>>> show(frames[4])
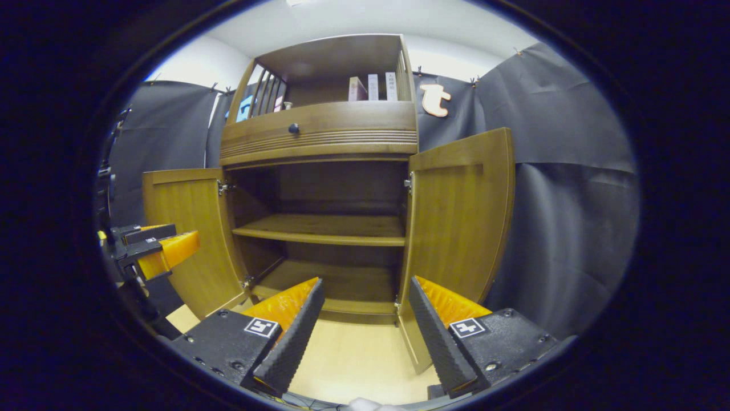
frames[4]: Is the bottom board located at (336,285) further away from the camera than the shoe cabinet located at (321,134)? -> Yes
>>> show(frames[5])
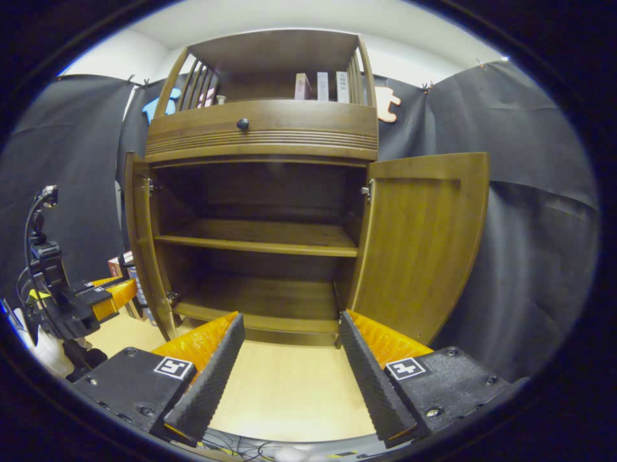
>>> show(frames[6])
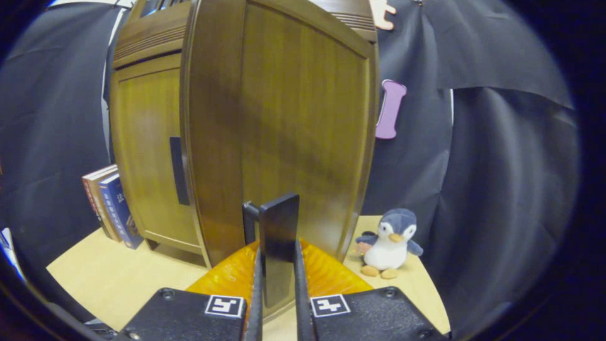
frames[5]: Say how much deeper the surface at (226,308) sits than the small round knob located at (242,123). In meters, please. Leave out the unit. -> 0.201
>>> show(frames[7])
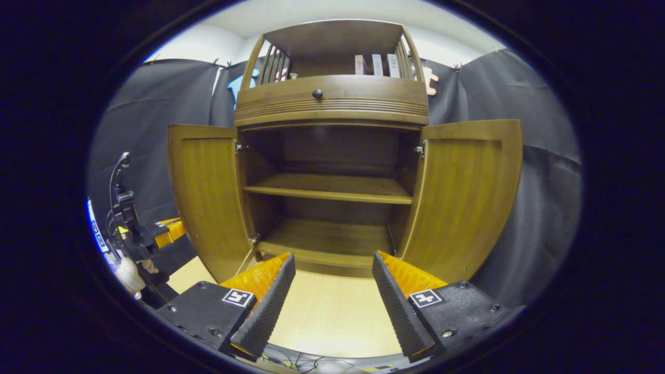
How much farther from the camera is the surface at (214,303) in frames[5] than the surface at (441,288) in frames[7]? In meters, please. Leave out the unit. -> 0.443
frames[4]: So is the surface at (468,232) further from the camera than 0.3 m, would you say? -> No
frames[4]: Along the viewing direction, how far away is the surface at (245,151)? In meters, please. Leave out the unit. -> 0.326
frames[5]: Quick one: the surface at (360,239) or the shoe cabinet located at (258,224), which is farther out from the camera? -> shoe cabinet located at (258,224)
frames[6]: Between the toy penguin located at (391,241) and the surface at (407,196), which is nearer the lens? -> toy penguin located at (391,241)
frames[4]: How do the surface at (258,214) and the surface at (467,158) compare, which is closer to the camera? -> surface at (467,158)
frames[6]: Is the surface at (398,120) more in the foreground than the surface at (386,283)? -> No
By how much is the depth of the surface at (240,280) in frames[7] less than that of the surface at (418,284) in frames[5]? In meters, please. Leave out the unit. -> 0.116
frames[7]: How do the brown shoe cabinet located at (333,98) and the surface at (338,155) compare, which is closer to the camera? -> brown shoe cabinet located at (333,98)
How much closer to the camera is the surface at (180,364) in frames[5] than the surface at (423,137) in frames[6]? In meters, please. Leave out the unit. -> 0.220
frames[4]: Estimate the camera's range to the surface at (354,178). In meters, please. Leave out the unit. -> 0.616
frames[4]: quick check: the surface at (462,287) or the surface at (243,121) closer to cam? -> surface at (462,287)
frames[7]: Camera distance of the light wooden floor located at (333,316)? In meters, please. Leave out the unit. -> 0.314
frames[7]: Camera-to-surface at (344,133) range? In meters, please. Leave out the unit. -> 0.592
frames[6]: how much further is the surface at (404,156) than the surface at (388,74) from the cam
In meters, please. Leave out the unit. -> 0.044
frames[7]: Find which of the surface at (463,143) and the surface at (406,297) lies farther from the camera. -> surface at (463,143)
